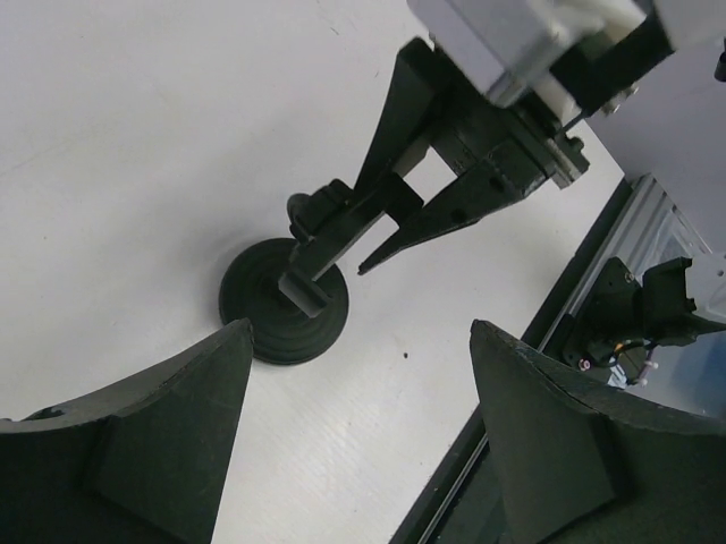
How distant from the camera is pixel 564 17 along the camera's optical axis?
10.5 centimetres

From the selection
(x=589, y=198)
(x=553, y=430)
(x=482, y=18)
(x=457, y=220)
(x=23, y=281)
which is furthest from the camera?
(x=589, y=198)

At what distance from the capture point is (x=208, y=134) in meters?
0.413

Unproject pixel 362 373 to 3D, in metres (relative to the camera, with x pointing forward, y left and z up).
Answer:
(0.428, 0.003, -0.090)

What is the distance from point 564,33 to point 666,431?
0.307 ft

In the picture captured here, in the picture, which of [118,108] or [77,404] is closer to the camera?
[77,404]

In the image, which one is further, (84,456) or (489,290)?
(489,290)

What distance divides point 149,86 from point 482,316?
0.410 metres

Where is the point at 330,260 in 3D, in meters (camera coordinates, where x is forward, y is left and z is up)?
(0.201, 0.016, 0.009)

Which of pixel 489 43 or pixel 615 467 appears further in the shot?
pixel 489 43

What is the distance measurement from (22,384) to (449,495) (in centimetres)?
38.0

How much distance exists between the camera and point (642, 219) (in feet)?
2.278

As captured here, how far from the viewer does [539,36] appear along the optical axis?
4.23 inches

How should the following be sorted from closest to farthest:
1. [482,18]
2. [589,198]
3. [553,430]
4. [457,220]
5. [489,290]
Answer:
[553,430] → [482,18] → [457,220] → [489,290] → [589,198]

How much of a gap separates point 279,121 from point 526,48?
0.375 m

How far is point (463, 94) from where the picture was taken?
0.180 m

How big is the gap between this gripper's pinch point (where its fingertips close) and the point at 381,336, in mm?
300

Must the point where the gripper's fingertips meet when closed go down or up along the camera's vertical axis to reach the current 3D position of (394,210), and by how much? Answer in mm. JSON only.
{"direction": "up", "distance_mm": 52}

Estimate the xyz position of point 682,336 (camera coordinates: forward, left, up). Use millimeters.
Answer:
(472, -340, -61)

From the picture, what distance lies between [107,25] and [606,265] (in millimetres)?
646

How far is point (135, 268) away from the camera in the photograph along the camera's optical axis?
359mm

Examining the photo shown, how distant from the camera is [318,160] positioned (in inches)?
18.10

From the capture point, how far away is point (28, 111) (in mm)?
350

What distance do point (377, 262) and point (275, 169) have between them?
231 mm

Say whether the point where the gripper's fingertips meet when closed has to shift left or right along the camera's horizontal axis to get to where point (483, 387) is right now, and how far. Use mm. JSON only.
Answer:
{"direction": "right", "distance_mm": 38}

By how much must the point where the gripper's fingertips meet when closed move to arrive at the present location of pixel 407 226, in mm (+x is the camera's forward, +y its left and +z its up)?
(75, -23, 44)

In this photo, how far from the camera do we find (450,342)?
0.482 metres
